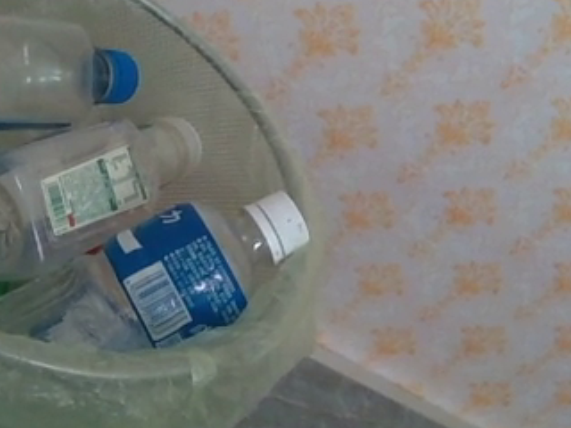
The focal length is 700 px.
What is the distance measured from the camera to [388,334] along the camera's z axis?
77.7cm

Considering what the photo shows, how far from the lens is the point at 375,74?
1.872ft

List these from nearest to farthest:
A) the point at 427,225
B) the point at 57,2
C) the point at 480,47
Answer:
1. the point at 57,2
2. the point at 480,47
3. the point at 427,225

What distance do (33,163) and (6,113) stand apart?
0.033m

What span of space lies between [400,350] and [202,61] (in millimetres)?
477

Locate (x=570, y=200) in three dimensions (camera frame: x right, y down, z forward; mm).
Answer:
(253, -13, 645)

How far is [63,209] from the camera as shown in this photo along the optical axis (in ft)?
1.022

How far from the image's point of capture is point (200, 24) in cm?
54.7

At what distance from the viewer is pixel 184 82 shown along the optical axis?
42.8 centimetres

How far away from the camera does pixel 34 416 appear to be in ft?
0.762

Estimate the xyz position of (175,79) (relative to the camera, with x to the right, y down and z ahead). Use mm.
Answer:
(-68, -84, 429)

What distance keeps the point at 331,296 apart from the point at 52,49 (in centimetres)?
47.7

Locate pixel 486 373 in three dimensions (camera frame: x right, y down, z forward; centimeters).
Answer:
(22.4, 17.8, 81.4)

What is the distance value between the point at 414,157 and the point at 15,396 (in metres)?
0.459

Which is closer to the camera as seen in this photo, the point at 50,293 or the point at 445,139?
the point at 50,293

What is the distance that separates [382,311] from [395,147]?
8.30 inches

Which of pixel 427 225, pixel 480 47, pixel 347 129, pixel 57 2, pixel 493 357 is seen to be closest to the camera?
pixel 57 2

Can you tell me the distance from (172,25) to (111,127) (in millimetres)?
96

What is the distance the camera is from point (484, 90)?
0.575m

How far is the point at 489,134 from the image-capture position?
1.981ft

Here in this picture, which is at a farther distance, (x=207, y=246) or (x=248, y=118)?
(x=248, y=118)

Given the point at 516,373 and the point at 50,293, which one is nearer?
the point at 50,293

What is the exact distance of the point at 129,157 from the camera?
0.359 meters
